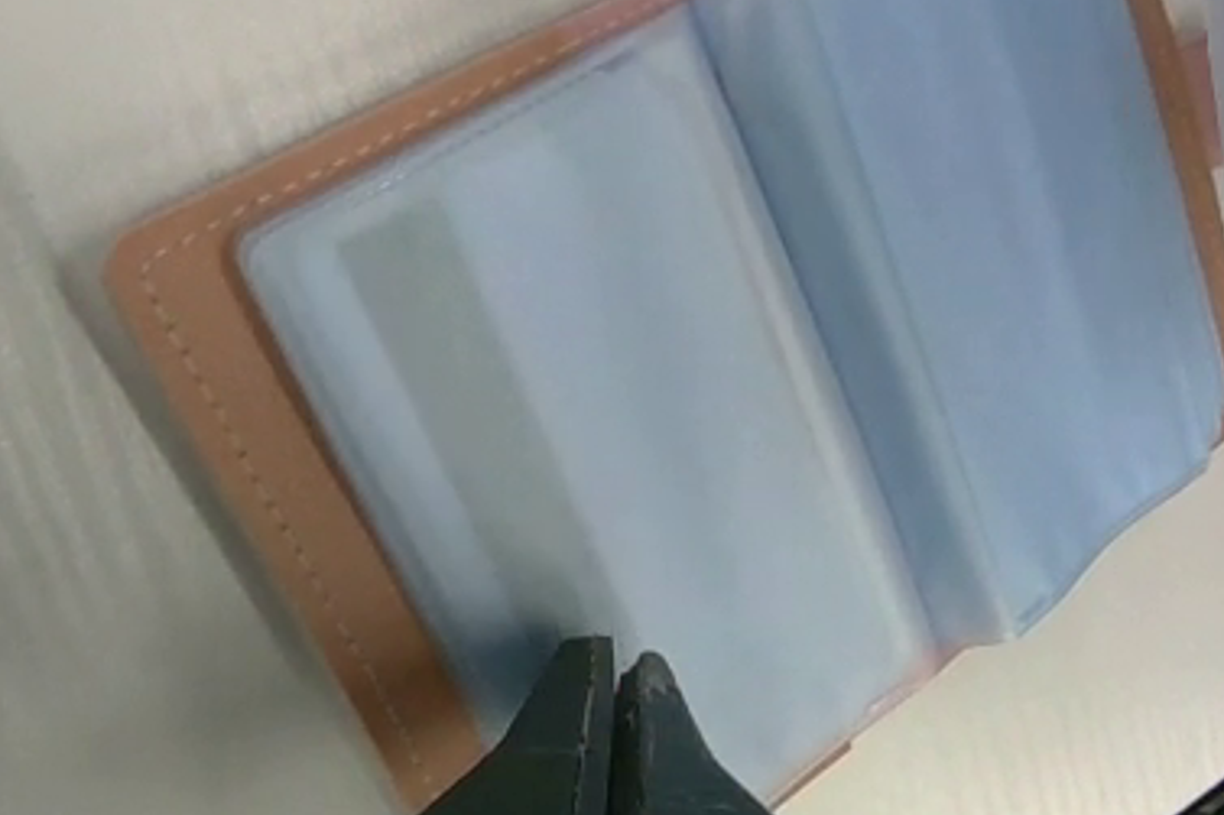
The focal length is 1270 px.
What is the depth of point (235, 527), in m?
0.135
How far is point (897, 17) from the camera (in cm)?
16.4
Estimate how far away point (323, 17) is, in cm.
13.4
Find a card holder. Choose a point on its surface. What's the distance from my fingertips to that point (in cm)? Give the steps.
Where the fingertips would meet: at (609, 685), depth ≈ 14.9 cm
Card holder: at (754, 326), depth ≈ 15.8 cm
Ahead = object depth - fingertip depth = 15.8 - 14.9 = 0.9 cm
Right of the fingertips ≈ 1.8 cm
Down from the fingertips ≈ -4.3 cm
Total distance = sqrt(ahead^2 + right^2 + down^2) = sqrt(0.9^2 + 1.8^2 + (-4.3)^2) = 4.7 cm
